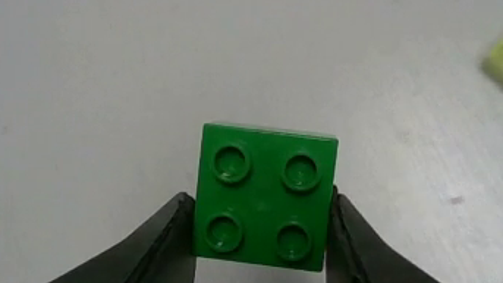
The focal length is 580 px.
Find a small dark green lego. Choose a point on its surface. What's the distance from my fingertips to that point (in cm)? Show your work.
Where the fingertips would meet: at (262, 207), depth ~ 14.9 cm
Small dark green lego: at (264, 179), depth ~ 13.5 cm
Ahead = object depth - fingertip depth = 13.5 - 14.9 = -1.4 cm
Right of the fingertips ~ 0.1 cm
Down from the fingertips ~ -0.8 cm
Straight-line distance = sqrt(ahead**2 + right**2 + down**2) = sqrt((-1.4)**2 + 0.1**2 + (-0.8)**2) = 1.6 cm
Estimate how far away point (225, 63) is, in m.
0.34
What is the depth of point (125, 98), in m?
0.35
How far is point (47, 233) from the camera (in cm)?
33.7
